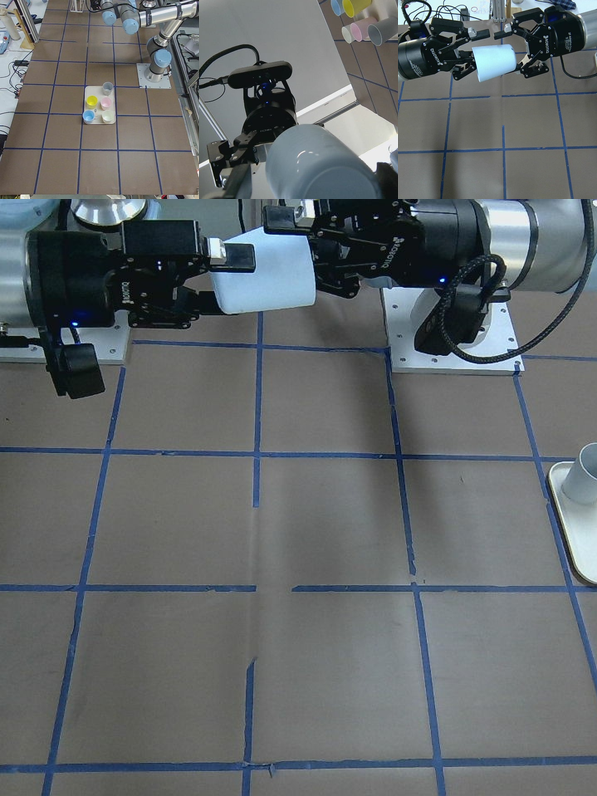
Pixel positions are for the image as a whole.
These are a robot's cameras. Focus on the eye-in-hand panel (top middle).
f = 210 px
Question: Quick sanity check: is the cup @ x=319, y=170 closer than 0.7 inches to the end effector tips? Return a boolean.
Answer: false

